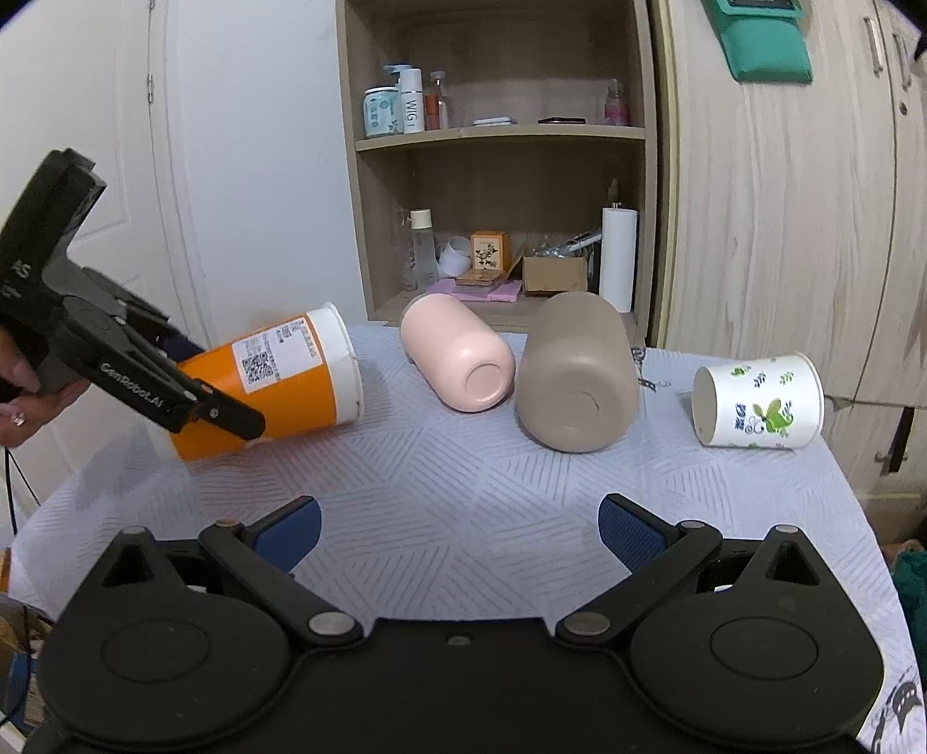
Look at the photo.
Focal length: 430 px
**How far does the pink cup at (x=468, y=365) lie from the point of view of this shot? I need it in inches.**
About 10.9 in

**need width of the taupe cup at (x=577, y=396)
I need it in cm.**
About 6.9 cm

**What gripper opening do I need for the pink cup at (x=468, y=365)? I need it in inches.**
About 2.3 in

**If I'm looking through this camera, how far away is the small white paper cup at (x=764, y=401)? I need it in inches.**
About 8.5 in

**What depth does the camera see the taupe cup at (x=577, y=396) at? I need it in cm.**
About 23.2 cm

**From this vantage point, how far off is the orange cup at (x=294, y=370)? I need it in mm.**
About 226 mm

